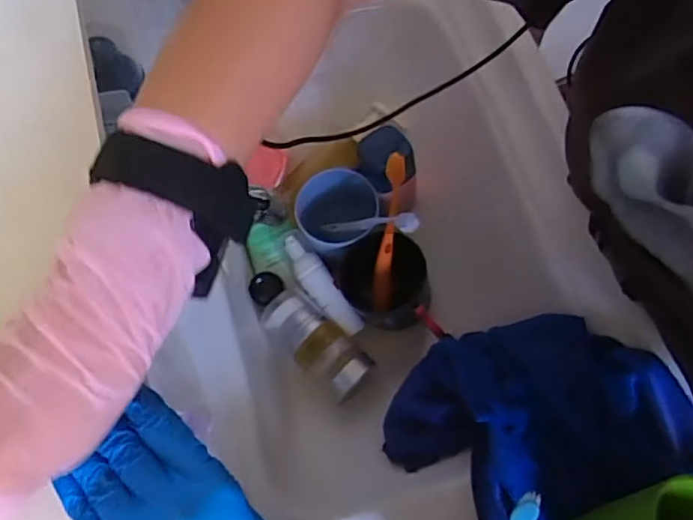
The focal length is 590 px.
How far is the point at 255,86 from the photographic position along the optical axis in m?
0.27

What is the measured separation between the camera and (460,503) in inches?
18.52

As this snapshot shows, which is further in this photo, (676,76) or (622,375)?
(622,375)

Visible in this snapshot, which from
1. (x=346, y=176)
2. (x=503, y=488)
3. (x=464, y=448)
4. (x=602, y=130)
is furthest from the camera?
(x=346, y=176)

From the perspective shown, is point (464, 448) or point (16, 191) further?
point (464, 448)

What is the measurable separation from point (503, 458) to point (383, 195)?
28.4 cm

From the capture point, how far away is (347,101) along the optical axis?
2.201ft

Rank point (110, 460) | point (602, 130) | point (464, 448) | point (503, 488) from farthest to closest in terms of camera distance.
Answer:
point (464, 448) → point (503, 488) → point (602, 130) → point (110, 460)

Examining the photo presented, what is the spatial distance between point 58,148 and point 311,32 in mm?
177

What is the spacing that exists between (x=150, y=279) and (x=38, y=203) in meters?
0.15

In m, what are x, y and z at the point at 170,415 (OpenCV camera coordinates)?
(-0.079, 0.069, 0.262)

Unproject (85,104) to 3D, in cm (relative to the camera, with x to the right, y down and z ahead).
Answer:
(-15.9, -9.5, 35.8)

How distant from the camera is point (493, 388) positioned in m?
0.47

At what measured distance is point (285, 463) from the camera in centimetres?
50.5

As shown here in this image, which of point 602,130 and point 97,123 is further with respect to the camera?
point 97,123

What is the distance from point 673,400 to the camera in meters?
0.45

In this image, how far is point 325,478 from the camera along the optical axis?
19.91 inches

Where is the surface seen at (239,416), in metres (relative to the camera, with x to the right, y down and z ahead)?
(-0.093, 0.137, 0.511)

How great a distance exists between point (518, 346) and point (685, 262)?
176 mm

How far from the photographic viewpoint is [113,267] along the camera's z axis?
230mm

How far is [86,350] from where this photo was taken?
0.23m

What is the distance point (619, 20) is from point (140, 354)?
26.5cm

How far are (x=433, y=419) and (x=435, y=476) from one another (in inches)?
1.92
